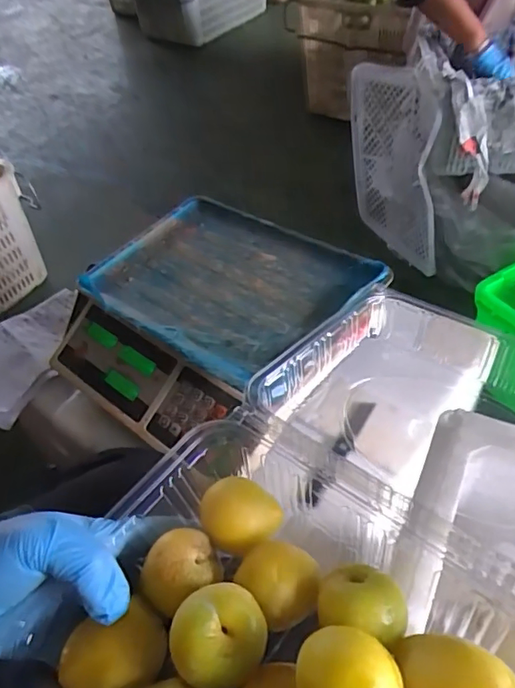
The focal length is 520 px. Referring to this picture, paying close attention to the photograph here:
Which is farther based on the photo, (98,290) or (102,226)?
(102,226)

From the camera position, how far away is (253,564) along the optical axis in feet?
0.883

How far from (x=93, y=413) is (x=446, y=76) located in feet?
2.639

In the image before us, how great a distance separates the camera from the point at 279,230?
2.383ft

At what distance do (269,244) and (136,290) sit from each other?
0.625 ft

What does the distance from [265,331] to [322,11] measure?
144.1cm

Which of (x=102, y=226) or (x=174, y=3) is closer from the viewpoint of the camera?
(x=102, y=226)

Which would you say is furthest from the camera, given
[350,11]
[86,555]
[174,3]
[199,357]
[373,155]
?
[174,3]

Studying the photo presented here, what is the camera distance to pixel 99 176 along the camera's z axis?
176.1 centimetres

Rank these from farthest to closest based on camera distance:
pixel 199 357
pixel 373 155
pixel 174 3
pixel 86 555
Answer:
pixel 174 3 > pixel 373 155 > pixel 199 357 > pixel 86 555

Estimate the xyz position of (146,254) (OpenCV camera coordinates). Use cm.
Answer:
(-15.5, -12.6, 73.0)

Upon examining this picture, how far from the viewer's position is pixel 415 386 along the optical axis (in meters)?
0.663

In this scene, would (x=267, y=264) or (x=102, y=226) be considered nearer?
(x=267, y=264)

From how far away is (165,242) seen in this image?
0.745 metres

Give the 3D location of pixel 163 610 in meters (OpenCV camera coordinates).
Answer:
(-0.048, 0.138, 0.270)

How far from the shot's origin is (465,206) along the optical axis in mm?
1062

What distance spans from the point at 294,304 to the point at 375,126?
0.717 metres

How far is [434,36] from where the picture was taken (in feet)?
3.580

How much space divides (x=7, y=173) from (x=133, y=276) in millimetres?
664

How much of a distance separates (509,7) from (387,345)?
0.889m

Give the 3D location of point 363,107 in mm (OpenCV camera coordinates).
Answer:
(232, -520, 1147)

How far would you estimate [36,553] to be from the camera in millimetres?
246

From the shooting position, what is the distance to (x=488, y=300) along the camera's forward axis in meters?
0.929
